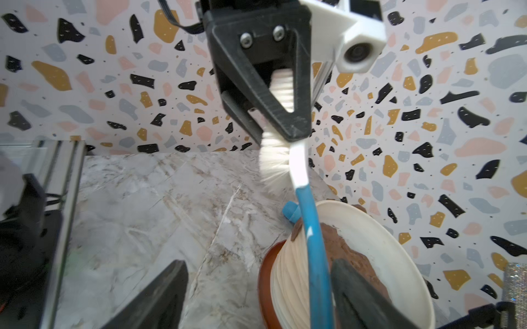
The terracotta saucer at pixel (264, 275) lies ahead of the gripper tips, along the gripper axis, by 16.9 cm.
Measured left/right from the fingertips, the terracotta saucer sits 0.7 cm right.
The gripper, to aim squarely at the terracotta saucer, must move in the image down.
